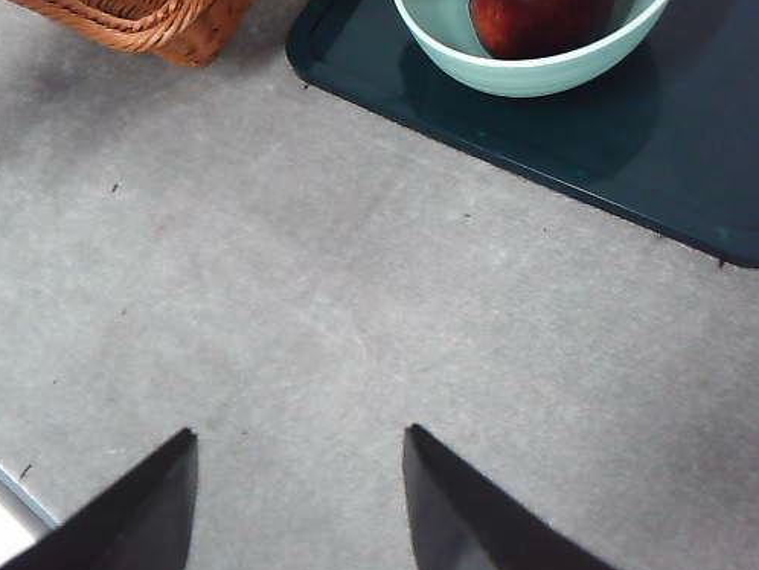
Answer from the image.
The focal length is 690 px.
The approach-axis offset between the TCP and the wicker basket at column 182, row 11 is 25.6 cm.
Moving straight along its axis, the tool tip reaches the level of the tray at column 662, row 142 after 19.6 cm.
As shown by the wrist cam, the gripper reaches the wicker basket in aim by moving up.
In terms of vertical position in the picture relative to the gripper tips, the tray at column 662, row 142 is further up.
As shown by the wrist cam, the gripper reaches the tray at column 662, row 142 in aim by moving up.
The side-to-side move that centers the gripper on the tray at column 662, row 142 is 15.7 cm right.
